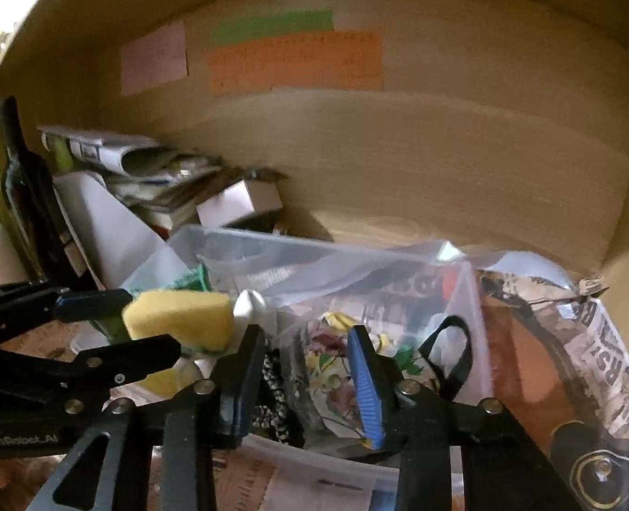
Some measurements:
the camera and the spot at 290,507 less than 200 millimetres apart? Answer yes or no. Yes.
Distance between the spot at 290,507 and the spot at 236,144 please 361 millimetres or so.
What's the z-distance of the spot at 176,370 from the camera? Estimated at 144 millimetres.
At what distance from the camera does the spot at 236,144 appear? Maybe 321 millimetres.
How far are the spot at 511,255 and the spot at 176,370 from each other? Somewhere around 342 millimetres.
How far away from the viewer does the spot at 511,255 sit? Somewhere near 271 millimetres.
